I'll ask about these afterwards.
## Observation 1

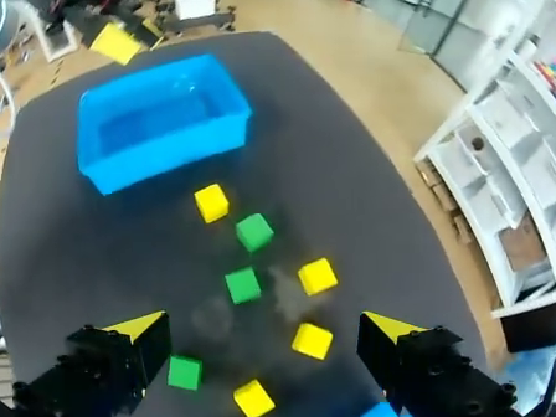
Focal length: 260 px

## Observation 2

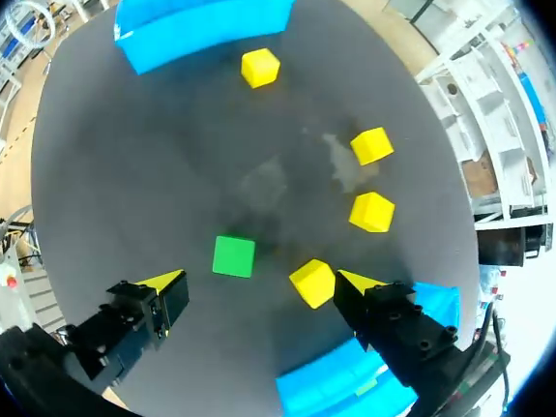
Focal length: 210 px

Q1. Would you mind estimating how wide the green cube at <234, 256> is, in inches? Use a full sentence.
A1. Measured across, the green cube at <234, 256> comes to 1.2 inches.

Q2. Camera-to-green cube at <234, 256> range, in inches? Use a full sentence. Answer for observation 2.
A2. The depth of the green cube at <234, 256> is 5.9 inches.

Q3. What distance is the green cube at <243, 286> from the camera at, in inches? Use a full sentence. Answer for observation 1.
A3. Looking through the camera, the green cube at <243, 286> is about 10.3 inches away.

